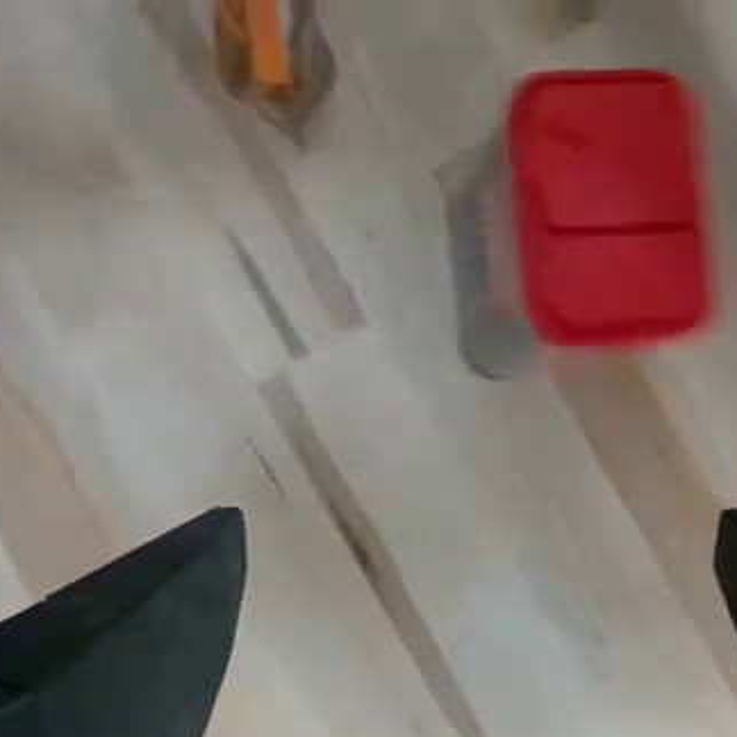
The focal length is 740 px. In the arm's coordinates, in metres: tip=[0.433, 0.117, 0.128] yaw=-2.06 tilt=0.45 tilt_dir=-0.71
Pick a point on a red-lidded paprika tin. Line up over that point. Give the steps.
Red-lidded paprika tin: at (606, 208)
Where the gripper would land: (406, 499)
Error right in the picture ≈ 0.038 m
Error up in the picture ≈ 0.070 m
Picture right, in the arm's axes = (cos(yaw), sin(yaw)) = (cos(-2.06), sin(-2.06)) = (-0.470, -0.883)
Picture up, in the arm's axes = (-sin(yaw), cos(yaw)) = (0.883, -0.470)
Move = error right × picture right + error up × picture up = 0.038 × (-0.470, -0.883) + 0.070 × (0.883, -0.470) = (0.044, -0.066) m
Goal = tip + move = (0.433, 0.117) + (0.044, -0.066) = (0.477, 0.051) m
Length of the move = √(0.044² + (-0.066)²) = 0.079 m
Already lined up (within 0.02 m)? 0.079 ≥ 0.02, so no
